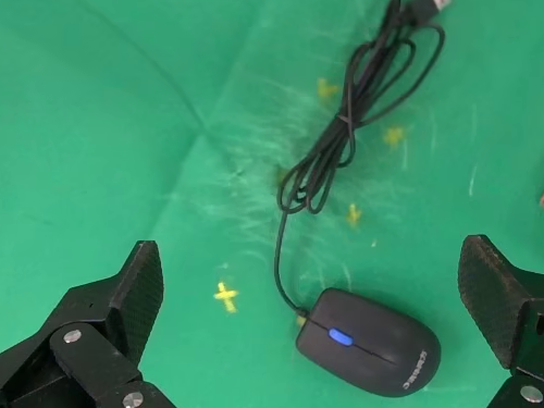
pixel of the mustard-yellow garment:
no mustard-yellow garment in this image
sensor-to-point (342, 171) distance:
30.5 centimetres
